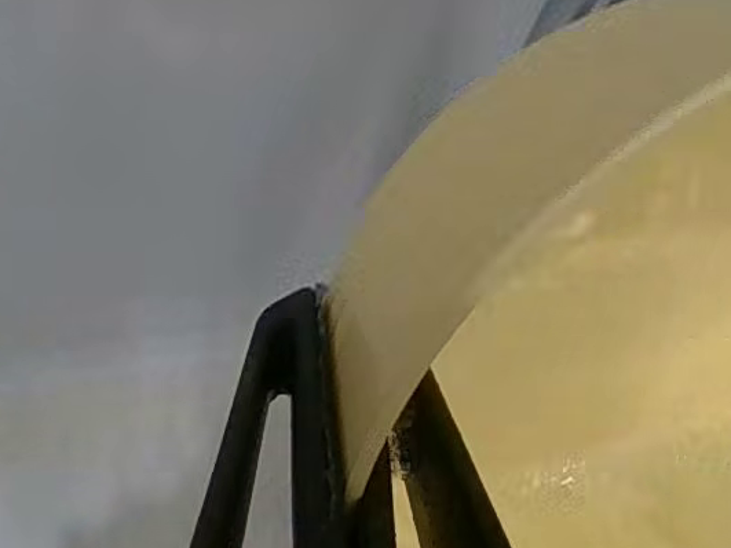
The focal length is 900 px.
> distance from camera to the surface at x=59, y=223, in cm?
The camera is separated from the surface at x=59, y=223 by 40.4cm.
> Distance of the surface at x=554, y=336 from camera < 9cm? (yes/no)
No.
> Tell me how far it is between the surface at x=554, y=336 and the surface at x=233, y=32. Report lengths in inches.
As the crow flies, the surface at x=554, y=336 to the surface at x=233, y=32 is 9.9in.
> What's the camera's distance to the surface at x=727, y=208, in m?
In this image, the depth of the surface at x=727, y=208 is roughly 0.167m.
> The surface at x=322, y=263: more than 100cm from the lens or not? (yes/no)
No.
